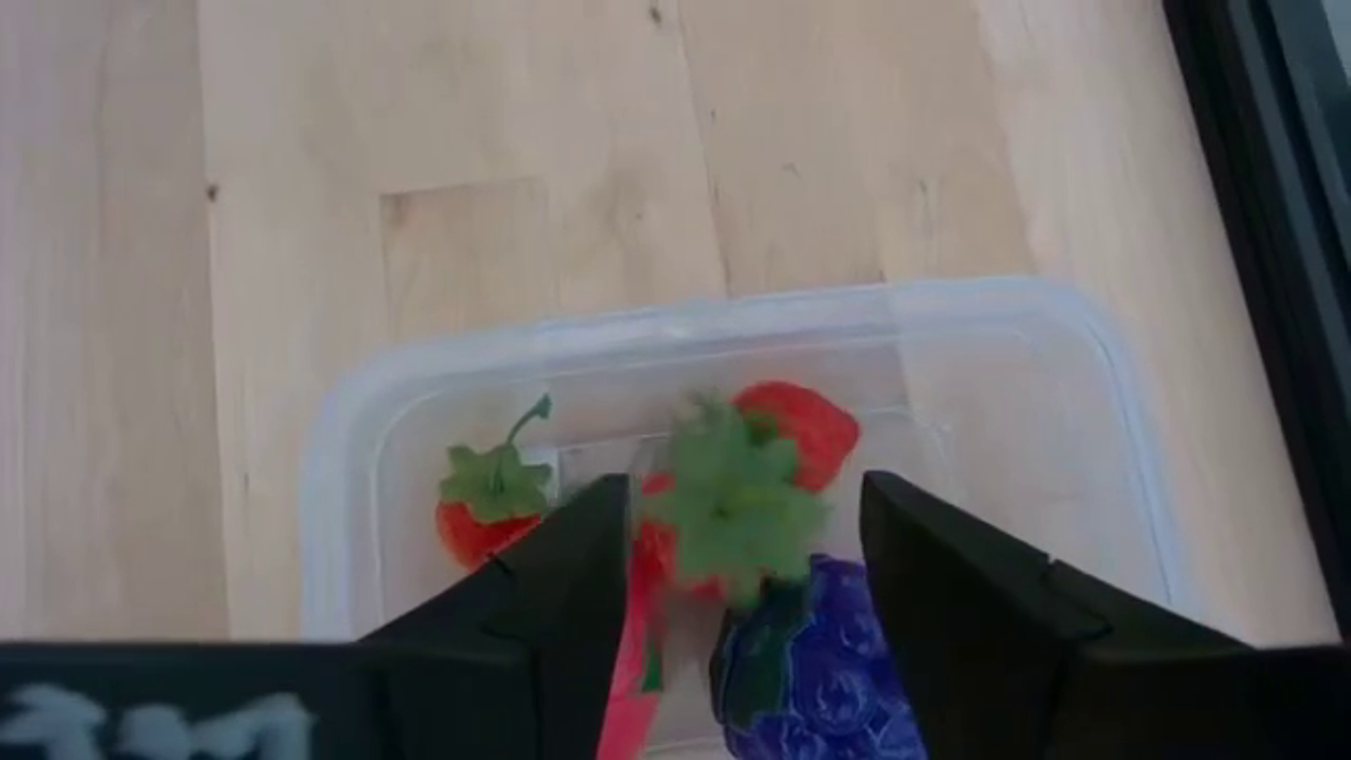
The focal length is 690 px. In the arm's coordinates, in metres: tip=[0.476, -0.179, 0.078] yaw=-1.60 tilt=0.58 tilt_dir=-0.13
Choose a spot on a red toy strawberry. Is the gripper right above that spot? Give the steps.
Red toy strawberry: at (495, 503)
Where the gripper would land: (714, 509)
Gap right in the picture ≈ -0.051 m
Gap up in the picture ≈ 0.002 m
Picture right, in the arm's axes = (cos(yaw), sin(yaw)) = (cos(-1.60), sin(-1.60)) = (-0.029, -1.000)
Picture up, in the arm's axes = (-sin(yaw), cos(yaw)) = (1.000, -0.029)
Move = gap right · picture right + gap up · picture up = -0.051 · (-0.029, -1.000) + 0.002 · (1.000, -0.029) = (0.003, 0.051) m
New position = tip + move = (0.476, -0.179) + (0.003, 0.051) = (0.479, -0.128) m
Length of the move = √(0.003² + 0.051²) = 0.051 m
Lined up (within 0.02 m)? 0.051 ≥ 0.02, so no
